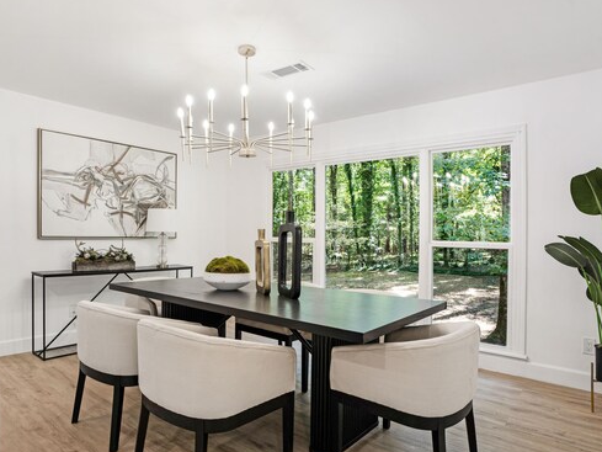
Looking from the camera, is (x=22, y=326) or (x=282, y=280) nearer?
(x=282, y=280)

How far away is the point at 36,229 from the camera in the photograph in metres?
3.88

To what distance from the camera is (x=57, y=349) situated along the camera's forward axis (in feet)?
12.9

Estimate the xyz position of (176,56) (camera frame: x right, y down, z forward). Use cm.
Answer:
(-87, -118, 298)

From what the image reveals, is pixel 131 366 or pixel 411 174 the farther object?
pixel 411 174

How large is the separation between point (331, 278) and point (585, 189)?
2637 millimetres

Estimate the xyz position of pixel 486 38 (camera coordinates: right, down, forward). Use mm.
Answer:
(1170, -1179, 2771)

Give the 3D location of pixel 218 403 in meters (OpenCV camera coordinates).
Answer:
(-0.33, 0.71, 1.68)

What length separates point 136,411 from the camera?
8.48ft

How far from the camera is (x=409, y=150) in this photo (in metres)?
4.19

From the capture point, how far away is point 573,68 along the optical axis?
10.5ft

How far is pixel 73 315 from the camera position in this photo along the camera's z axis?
13.5ft

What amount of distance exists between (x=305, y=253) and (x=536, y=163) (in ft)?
8.42

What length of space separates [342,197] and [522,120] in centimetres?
187

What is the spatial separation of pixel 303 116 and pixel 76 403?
3.33 meters

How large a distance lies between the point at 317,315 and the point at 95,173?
3316 mm

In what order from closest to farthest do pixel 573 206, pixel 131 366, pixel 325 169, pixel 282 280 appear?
pixel 131 366, pixel 282 280, pixel 573 206, pixel 325 169

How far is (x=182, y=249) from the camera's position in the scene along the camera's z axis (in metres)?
5.13

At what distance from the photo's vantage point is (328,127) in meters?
4.75

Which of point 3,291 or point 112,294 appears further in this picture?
point 112,294

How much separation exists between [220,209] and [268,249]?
3306 millimetres

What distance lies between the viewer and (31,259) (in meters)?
3.85

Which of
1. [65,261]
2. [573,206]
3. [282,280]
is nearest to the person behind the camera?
[282,280]
